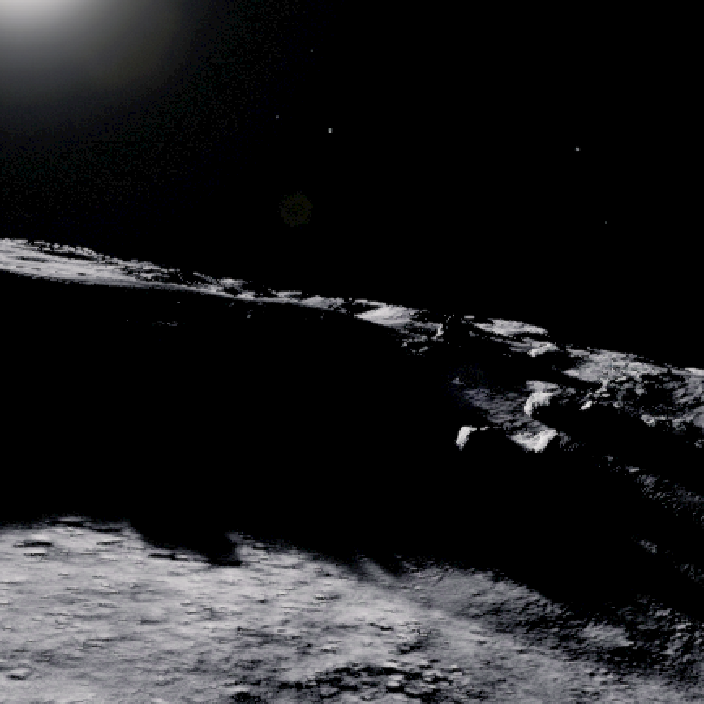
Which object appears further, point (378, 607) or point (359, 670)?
point (378, 607)

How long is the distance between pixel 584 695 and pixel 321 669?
8260 mm

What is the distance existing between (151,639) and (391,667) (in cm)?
650

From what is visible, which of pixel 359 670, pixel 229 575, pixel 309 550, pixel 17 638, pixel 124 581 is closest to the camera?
pixel 17 638

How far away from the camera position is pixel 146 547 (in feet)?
63.5

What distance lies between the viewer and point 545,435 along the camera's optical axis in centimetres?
3294

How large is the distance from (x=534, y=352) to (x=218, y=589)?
39.4 m

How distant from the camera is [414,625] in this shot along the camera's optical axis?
18.2 metres

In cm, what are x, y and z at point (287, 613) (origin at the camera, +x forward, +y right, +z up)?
(1709, -189, -782)

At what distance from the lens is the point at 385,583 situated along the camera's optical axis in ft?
67.8

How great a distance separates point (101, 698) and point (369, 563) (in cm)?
1121

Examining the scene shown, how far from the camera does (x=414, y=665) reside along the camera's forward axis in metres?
16.1

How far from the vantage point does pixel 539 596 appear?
22068 millimetres

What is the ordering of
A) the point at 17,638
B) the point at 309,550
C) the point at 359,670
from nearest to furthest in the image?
the point at 17,638
the point at 359,670
the point at 309,550

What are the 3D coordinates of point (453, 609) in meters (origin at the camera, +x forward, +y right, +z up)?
(20.05, 3.74, -9.12)

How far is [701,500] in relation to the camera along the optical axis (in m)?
29.0

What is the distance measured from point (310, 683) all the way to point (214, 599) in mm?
4268

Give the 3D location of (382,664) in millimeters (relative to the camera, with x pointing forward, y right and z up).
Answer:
(15737, 895, -8554)

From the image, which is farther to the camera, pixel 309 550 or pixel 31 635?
pixel 309 550

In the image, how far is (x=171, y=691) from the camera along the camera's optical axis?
12920 mm

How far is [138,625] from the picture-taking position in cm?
1510

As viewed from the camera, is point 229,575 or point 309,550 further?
point 309,550

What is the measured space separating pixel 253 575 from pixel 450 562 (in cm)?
867
